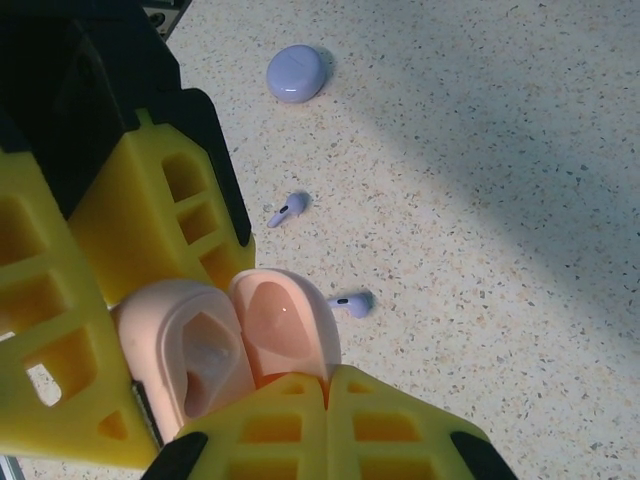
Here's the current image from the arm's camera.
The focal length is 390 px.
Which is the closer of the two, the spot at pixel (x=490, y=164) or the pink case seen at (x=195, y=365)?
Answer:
the pink case seen at (x=195, y=365)
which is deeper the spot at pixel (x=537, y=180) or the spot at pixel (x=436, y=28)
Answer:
the spot at pixel (x=436, y=28)
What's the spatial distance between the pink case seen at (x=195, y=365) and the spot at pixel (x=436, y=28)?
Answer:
32.5 cm
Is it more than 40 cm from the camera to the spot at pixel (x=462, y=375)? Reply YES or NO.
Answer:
NO
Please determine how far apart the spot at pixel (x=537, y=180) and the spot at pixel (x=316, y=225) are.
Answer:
15.3 cm
